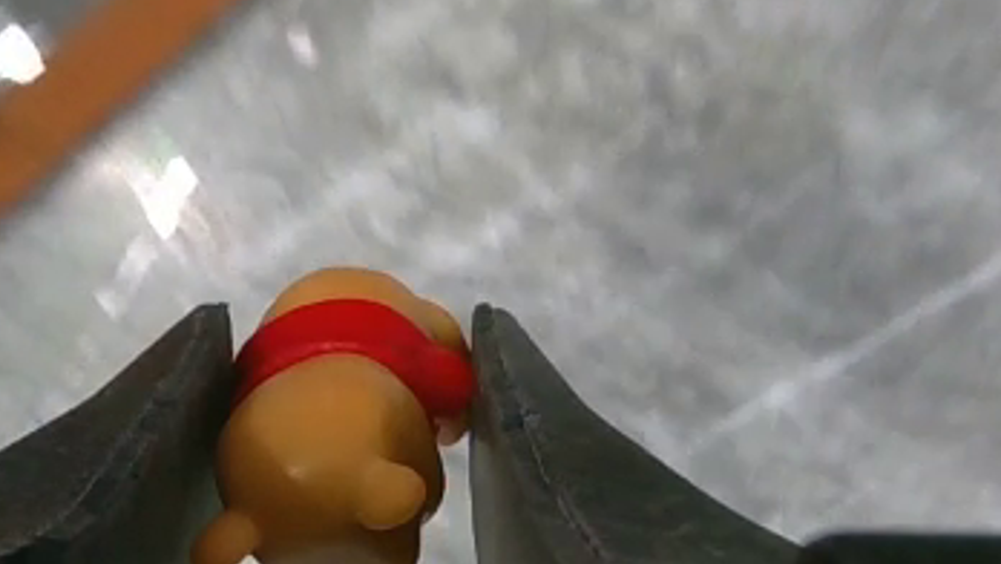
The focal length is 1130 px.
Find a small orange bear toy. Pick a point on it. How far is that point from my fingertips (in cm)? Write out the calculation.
Where the fingertips would meet: at (349, 335), depth ≈ 14.9 cm
Small orange bear toy: at (352, 395), depth ≈ 12.4 cm
Forward = object depth - fingertip depth = 12.4 - 14.9 = -2.5 cm
Right of the fingertips ≈ 0.1 cm
Down from the fingertips ≈ 0.4 cm
Distance = sqrt(forward^2 + right^2 + down^2) = sqrt((-2.5)^2 + 0.1^2 + 0.4^2) = 2.5 cm
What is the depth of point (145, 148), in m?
0.289
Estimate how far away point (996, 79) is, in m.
0.263
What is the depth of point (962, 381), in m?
0.275
